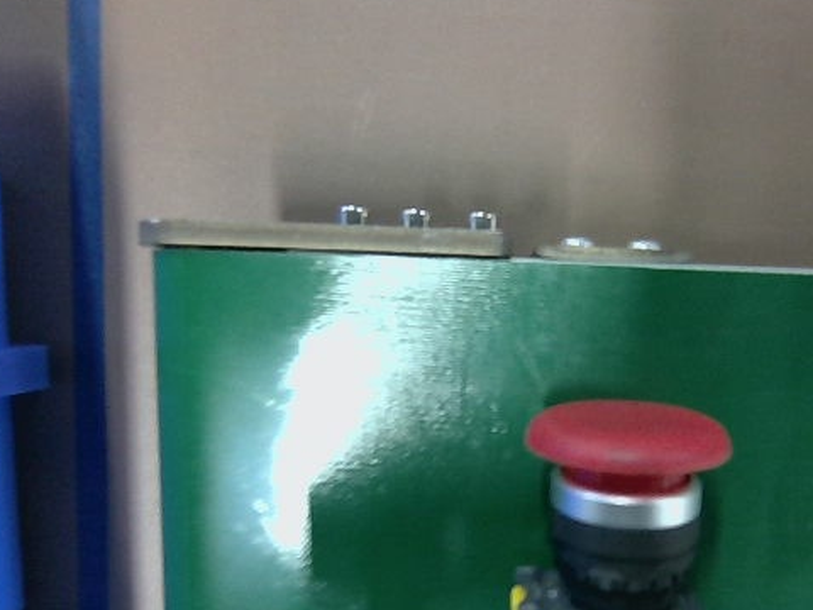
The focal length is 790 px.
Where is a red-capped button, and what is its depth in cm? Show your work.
Position in the image: (615, 446)
Edges: (529, 447), (730, 447)
Size in pixels = 730 − 529 = 201 px
True size ≈ 4.4 cm
Depth = focal length × true size ÷ size in pixels = 790 × 4.4 ÷ 201 = 17.3 cm
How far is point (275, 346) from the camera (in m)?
0.171
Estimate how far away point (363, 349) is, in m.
0.171
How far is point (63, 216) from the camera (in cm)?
23.7
